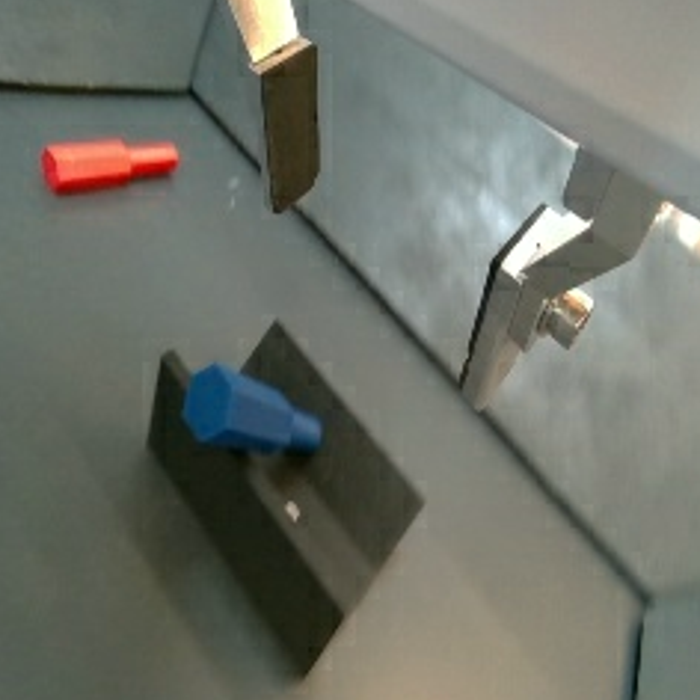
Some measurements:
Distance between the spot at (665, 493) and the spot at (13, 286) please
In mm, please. 458 millimetres
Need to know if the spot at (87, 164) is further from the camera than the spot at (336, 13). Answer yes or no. no
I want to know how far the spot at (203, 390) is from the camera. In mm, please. 174 millimetres
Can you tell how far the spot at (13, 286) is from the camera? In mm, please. 260 millimetres
